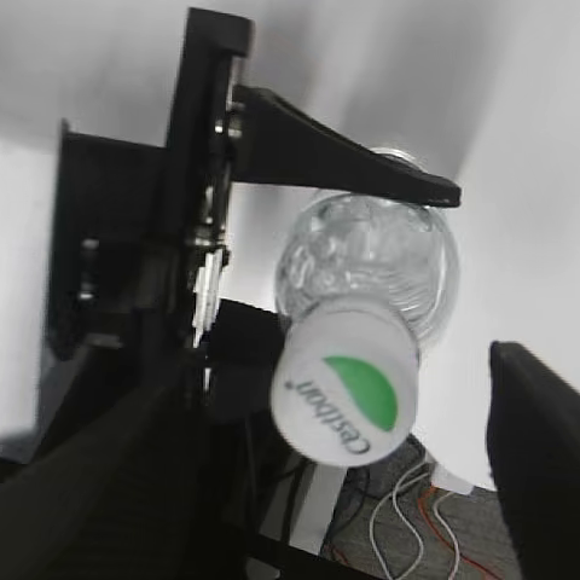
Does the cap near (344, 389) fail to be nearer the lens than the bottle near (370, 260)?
no
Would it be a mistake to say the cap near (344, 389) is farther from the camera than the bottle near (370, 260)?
yes
